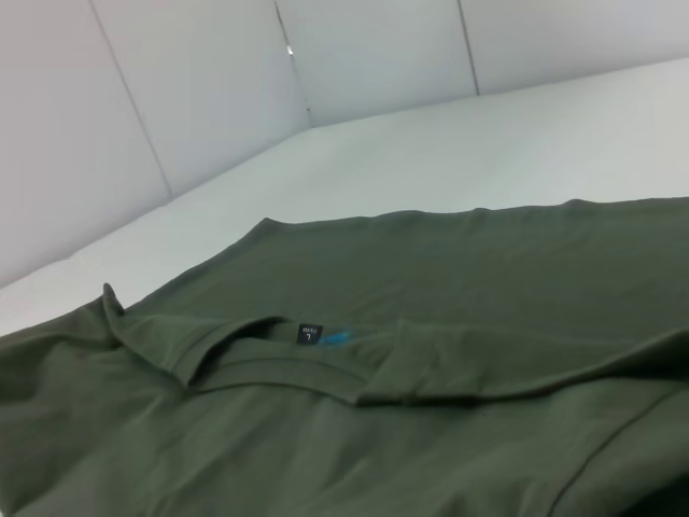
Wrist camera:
How far does the label located at (309, 333) sit from pixel (329, 406)? No need to be exact.
10 cm.

Guess how far the label located at (309, 333) is from the lens. No need to be exact.
46 cm.

How far from the camera would you say pixel (80, 381) is? No need to be exact.
49 cm.

